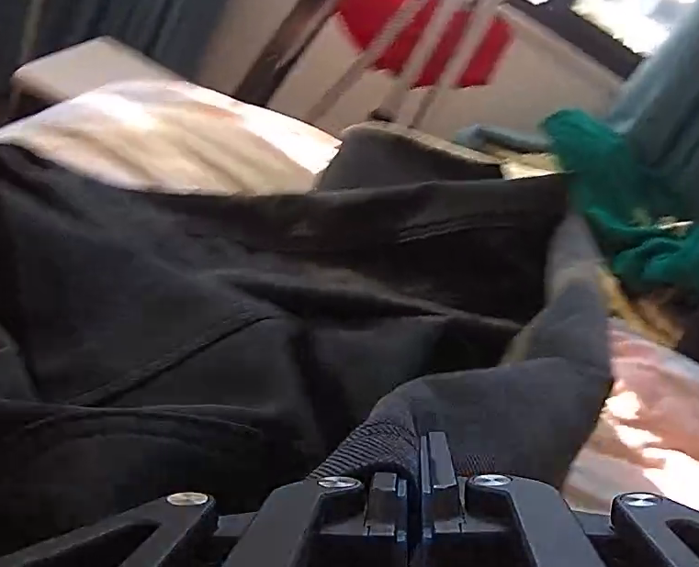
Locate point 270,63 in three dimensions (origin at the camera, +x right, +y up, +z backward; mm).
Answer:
(-130, 349, -1051)

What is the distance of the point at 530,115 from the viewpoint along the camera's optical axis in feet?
5.845

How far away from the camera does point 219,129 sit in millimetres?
608

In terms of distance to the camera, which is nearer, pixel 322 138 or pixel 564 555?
pixel 564 555

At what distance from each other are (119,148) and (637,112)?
149.6cm

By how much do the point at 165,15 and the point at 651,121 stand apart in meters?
1.316

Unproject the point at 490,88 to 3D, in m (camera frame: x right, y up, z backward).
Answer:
(0.374, 0.526, -1.766)

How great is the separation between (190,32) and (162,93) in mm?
1202

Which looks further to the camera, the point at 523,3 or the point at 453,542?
the point at 523,3

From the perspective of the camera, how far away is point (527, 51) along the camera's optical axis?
1729 mm

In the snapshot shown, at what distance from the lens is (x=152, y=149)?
539 mm

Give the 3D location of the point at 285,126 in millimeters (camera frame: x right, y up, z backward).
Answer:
(-65, 155, -665)

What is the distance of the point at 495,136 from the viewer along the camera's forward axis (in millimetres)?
1578

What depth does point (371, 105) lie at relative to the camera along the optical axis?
1498mm

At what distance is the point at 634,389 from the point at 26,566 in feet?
2.257

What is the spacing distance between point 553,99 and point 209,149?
4.642ft

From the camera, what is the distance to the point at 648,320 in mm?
1452

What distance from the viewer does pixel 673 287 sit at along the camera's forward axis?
1.446 metres

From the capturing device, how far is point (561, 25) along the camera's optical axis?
1.744 metres

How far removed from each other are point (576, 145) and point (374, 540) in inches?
63.30

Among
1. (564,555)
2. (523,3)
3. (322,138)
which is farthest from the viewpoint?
(523,3)

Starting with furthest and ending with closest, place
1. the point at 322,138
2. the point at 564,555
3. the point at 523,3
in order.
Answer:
1. the point at 523,3
2. the point at 322,138
3. the point at 564,555
